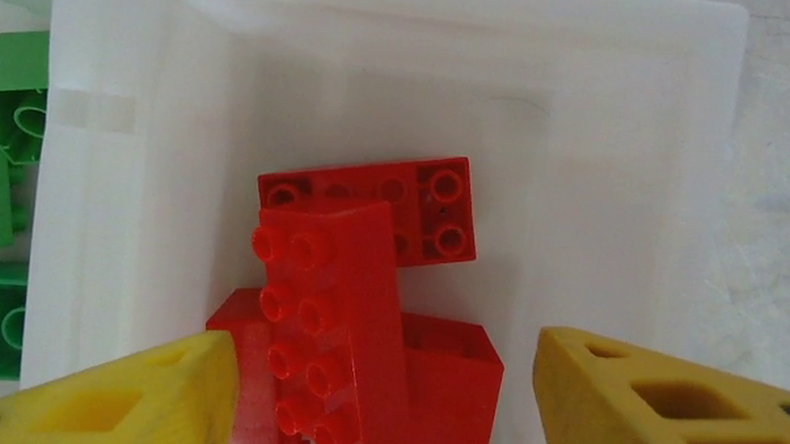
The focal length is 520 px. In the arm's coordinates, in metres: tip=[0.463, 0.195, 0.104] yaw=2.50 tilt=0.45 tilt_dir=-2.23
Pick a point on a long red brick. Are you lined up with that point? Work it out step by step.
Long red brick: pixel (330, 334)
Going straight down, the gripper lands at: (382, 298)
Error right in the image: about -0.013 m
Error up in the image: about -0.009 m
Image right, in the arm's axes = (cos(yaw), sin(yaw)) = (cos(2.50), sin(2.50)) = (-0.801, 0.598)
Image up, in the arm's axes = (-sin(yaw), cos(yaw)) = (-0.598, -0.801)
Move = error right * image right + error up * image up = -0.013 * (-0.801, 0.598) + (-0.009) * (-0.598, -0.801) = (0.016, -0.001) m
New position = tip + move = (0.463, 0.195) + (0.016, -0.001) = (0.479, 0.194) m
Distance to move = sqrt(0.016^2 + (-0.001)^2) = 0.016 m
Lined up (within 0.02 m)? 0.016 < 0.02, so yes
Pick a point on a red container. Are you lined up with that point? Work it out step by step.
Red container: pixel (592, 149)
Going straight down, the gripper lands at: (382, 298)
Error right in the image: about 0.073 m
Error up in the image: about 0.038 m
Image right, in the arm's axes = (cos(yaw), sin(yaw)) = (cos(2.50), sin(2.50)) = (-0.801, 0.598)
Image up, in the arm's axes = (-sin(yaw), cos(yaw)) = (-0.598, -0.801)
Move = error right * image right + error up * image up = 0.073 * (-0.801, 0.598) + 0.038 * (-0.598, -0.801) = (-0.081, 0.013) m
New position = tip + move = (0.463, 0.195) + (-0.081, 0.013) = (0.382, 0.208) m
Distance to move = sqrt((-0.081)^2 + 0.013^2) = 0.082 m
Lined up (within 0.02 m)? 0.082 >= 0.02, so no
